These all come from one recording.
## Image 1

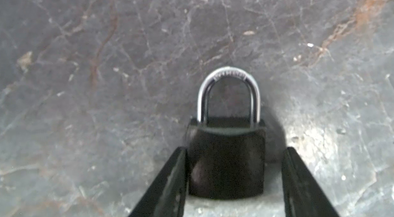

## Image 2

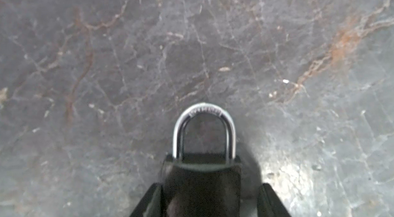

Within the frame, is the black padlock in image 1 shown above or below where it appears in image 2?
above
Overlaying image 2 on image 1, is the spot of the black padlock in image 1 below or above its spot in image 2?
above
